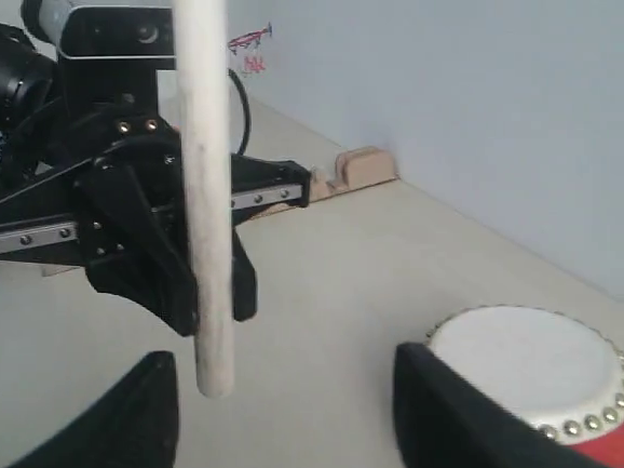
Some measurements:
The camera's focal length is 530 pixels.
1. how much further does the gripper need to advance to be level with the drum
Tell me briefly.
Along the gripper's pointing direction, the drum lies ahead of the fingertips by 167 mm.
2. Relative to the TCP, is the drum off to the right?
Yes.
